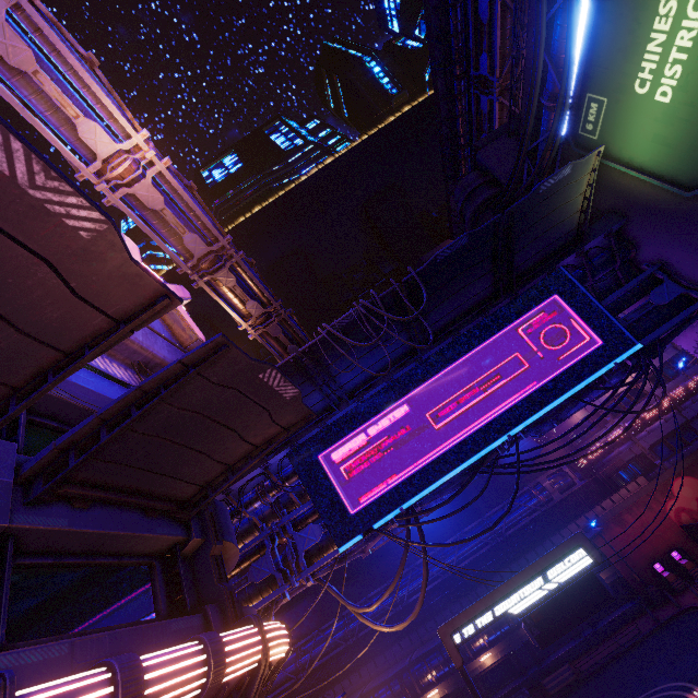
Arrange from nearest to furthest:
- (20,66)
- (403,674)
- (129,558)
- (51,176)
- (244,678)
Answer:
(51,176)
(244,678)
(129,558)
(20,66)
(403,674)

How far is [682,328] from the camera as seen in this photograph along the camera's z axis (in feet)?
46.9

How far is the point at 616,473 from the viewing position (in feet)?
105

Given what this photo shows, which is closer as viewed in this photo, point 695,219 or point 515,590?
point 515,590

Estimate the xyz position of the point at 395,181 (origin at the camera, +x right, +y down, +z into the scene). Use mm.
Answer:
(10083, -35827, 74977)

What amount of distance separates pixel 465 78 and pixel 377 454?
44.2 metres

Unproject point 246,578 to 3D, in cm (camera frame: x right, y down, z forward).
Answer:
(-418, 934, 1423)

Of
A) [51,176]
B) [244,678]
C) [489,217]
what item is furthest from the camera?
[489,217]

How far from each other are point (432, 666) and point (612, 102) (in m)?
37.9

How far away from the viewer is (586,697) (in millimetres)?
20537

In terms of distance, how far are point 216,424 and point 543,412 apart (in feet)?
39.2

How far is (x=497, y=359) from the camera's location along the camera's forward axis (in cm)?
1426

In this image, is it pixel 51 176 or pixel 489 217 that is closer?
pixel 51 176

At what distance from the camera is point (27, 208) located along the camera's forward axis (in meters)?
3.62

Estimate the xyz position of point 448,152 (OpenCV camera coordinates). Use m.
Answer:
(13.18, -26.05, 46.33)

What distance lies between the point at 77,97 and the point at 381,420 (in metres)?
15.6

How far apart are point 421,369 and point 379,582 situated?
125 feet

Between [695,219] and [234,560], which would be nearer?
[234,560]

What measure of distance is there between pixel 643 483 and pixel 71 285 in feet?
130

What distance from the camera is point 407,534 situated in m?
13.6

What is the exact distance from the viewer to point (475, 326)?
48.4ft

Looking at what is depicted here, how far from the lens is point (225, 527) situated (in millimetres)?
10389

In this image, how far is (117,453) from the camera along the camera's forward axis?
6.72 meters
